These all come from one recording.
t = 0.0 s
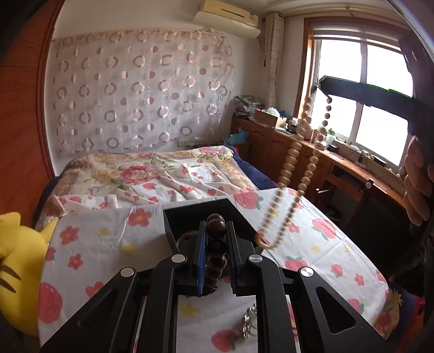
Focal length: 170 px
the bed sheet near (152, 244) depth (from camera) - 272 mm
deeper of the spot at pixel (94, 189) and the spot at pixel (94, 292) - the spot at pixel (94, 189)
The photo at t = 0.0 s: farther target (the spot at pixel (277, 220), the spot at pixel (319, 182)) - the spot at pixel (319, 182)
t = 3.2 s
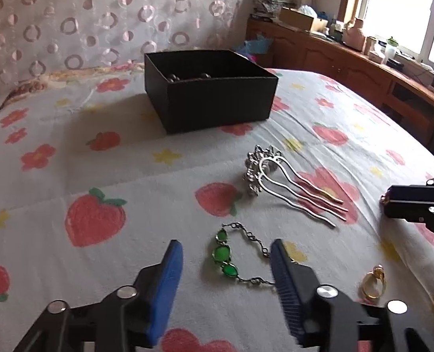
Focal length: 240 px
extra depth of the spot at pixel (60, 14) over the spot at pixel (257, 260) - 1136 mm
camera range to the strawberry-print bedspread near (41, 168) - 194 mm
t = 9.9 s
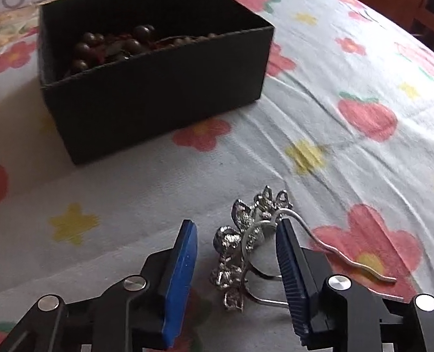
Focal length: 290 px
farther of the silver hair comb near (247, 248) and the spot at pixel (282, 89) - the spot at pixel (282, 89)
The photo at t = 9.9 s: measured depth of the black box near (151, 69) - 131 mm
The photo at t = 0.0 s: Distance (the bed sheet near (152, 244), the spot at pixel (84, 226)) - 165 mm
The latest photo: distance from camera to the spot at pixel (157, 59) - 128 mm
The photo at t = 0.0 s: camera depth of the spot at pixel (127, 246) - 255 mm
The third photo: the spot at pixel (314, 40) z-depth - 254 mm
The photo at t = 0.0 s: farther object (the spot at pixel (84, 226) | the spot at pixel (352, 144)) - the spot at pixel (352, 144)
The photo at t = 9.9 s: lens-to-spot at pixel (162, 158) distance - 162 mm
